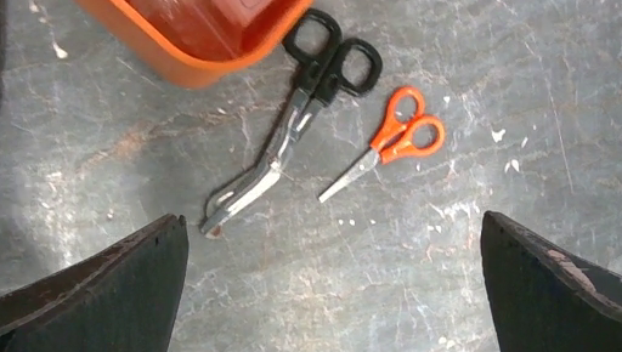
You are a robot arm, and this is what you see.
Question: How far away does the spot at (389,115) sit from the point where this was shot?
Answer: Roughly 32.1 cm from the viewpoint.

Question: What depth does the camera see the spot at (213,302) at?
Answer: It's roughly 30.1 cm from the lens.

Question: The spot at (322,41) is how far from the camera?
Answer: That's 30.8 cm.

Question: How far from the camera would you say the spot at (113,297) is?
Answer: About 10.2 cm.

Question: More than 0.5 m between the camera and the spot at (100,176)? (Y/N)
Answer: N

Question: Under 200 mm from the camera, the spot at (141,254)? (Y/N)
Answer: Y

